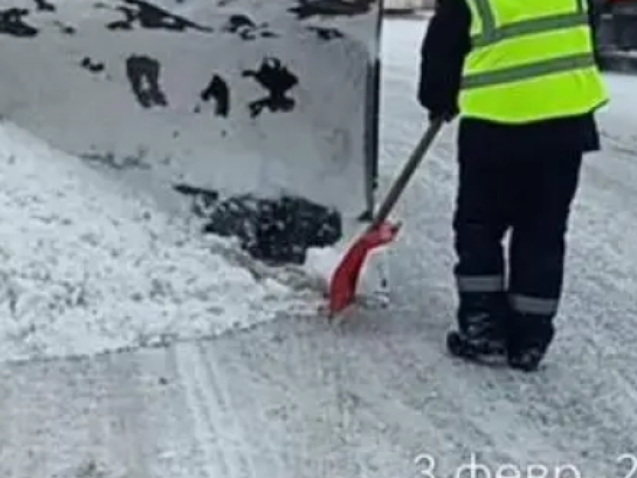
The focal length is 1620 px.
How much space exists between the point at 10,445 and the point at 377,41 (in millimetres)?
2604

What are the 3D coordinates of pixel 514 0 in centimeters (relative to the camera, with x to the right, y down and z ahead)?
(66, -81, 556)

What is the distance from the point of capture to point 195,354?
5671 mm

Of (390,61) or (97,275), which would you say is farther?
(390,61)

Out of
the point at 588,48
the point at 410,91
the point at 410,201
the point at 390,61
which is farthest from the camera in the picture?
the point at 390,61

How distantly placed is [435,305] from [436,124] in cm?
98

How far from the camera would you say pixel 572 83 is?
5.60 m

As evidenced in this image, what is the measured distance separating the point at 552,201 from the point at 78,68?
2.06 m

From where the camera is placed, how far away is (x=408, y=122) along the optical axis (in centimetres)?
1163

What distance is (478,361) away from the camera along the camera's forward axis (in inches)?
227

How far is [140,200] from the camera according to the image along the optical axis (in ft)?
21.5

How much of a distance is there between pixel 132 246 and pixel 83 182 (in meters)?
0.42

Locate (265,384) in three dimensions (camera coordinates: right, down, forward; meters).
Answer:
(-0.18, 0.48, 5.37)

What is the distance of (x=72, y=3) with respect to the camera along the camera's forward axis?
21.4 feet

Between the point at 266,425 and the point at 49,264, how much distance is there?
4.32ft

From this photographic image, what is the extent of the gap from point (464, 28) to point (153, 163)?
159cm

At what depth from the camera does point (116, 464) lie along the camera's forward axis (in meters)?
4.63

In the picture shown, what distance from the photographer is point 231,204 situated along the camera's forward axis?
663 centimetres

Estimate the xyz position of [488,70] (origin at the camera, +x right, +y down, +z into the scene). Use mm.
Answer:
(577, -577, 5587)

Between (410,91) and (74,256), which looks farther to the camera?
(410,91)

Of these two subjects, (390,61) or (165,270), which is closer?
(165,270)

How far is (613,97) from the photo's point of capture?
13.8 metres

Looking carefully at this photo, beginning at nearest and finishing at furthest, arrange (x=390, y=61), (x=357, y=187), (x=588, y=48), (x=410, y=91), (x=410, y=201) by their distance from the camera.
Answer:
(x=588, y=48), (x=357, y=187), (x=410, y=201), (x=410, y=91), (x=390, y=61)
